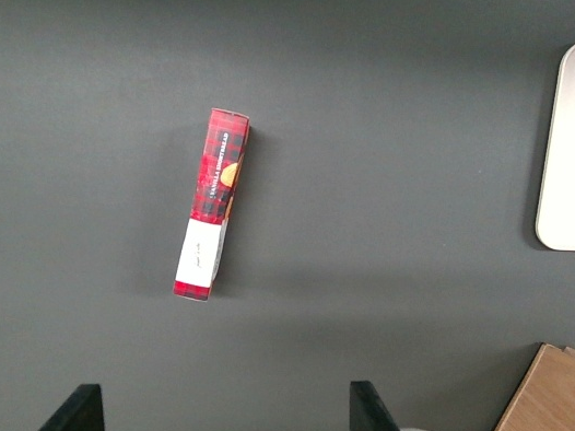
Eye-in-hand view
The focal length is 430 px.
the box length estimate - 0.221 m
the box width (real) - 0.044 m
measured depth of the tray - 0.533 m
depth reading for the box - 0.488 m
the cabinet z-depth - 0.520 m
